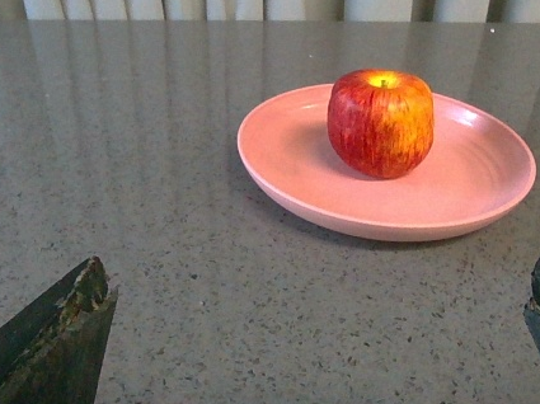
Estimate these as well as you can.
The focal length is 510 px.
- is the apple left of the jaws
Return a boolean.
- False
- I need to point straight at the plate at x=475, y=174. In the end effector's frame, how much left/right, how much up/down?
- Right: 5.3 inches / down: 4.4 inches.
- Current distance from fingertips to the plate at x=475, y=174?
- ~10.8 inches.
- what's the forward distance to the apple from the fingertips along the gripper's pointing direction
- ~7.9 inches.
